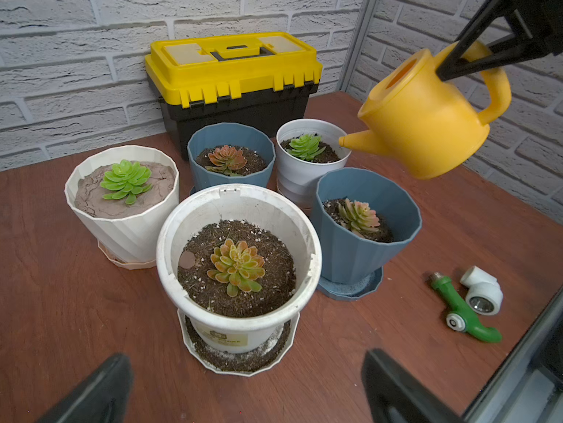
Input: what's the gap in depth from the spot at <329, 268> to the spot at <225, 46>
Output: The spot at <225, 46> is farther by 19.1 centimeters.
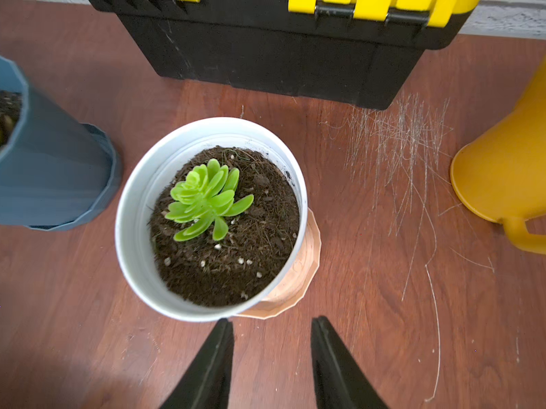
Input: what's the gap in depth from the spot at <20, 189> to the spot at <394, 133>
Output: The spot at <394, 133> is farther by 8.4 centimeters.
